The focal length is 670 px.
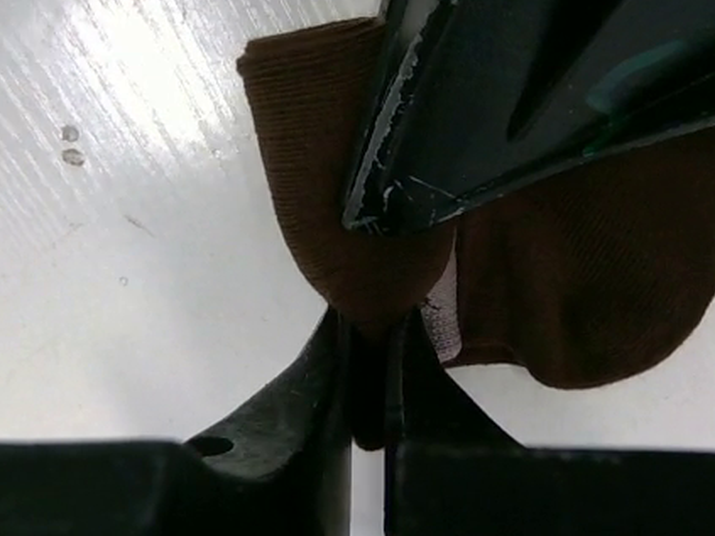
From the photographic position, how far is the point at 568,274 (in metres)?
0.154

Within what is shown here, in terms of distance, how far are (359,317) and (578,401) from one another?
72 millimetres

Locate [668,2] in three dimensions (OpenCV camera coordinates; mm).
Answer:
(40, -34, 80)

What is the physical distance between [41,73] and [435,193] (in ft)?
0.312

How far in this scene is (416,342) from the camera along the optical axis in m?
0.117

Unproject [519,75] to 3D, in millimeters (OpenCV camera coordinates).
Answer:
(23, -27, 91)

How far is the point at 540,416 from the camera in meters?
0.169

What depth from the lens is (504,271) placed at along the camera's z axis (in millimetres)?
155

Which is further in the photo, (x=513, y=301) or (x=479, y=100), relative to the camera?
(x=513, y=301)

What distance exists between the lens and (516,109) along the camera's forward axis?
0.096 meters

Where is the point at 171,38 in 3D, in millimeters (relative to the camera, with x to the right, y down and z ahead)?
(-40, -50, 145)

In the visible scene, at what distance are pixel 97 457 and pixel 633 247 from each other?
13.8 cm

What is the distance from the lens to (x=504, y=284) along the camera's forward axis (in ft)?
0.514

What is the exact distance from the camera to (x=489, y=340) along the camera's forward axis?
0.160 meters

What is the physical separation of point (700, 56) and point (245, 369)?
0.395 feet

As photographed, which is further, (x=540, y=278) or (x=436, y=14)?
(x=540, y=278)

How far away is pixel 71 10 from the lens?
144 mm

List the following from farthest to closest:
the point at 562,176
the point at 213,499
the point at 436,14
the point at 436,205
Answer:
1. the point at 562,176
2. the point at 436,205
3. the point at 436,14
4. the point at 213,499

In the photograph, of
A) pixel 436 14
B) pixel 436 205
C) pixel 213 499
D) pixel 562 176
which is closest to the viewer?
pixel 213 499

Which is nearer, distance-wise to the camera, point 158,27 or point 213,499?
point 213,499

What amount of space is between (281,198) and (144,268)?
4.9cm

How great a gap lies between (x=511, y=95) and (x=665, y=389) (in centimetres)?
10.8

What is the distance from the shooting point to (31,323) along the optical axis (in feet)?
0.534
